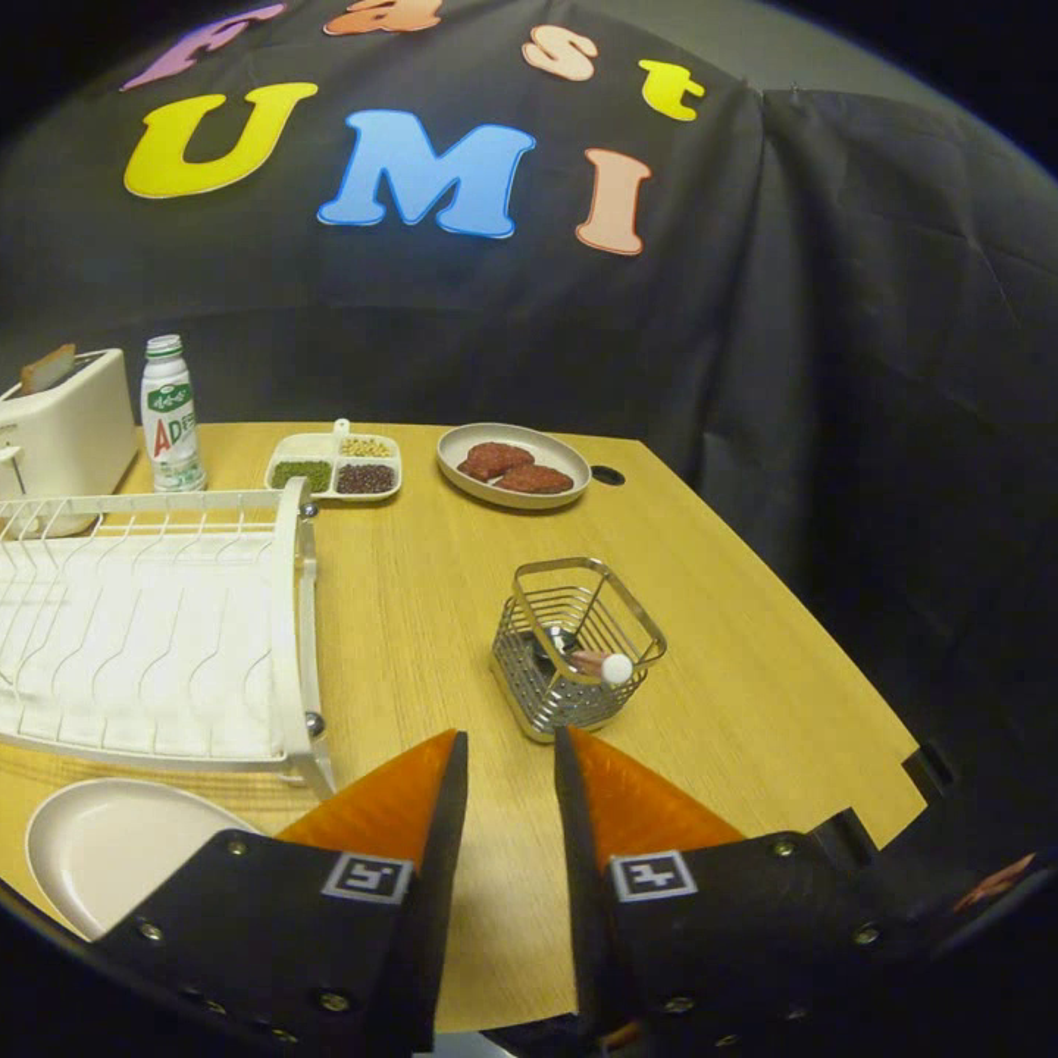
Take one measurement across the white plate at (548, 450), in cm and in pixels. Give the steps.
Actual span ≈ 20.3 cm
Edge pixels: (437, 451), (589, 481)
Apparent span = √((589 − 437)² + (481 − 451)²) = 155 px
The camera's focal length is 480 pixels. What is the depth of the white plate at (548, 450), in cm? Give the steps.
Distance = focal length × actual span / apparent span = 480 × 20.3 / 155 = 62.9 cm
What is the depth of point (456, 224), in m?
0.666
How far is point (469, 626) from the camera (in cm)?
38.4
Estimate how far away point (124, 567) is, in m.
0.314
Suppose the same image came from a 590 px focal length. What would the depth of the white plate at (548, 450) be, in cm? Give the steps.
Distance = focal length × actual span / apparent span = 590 × 20.3 / 155 = 77.3 cm
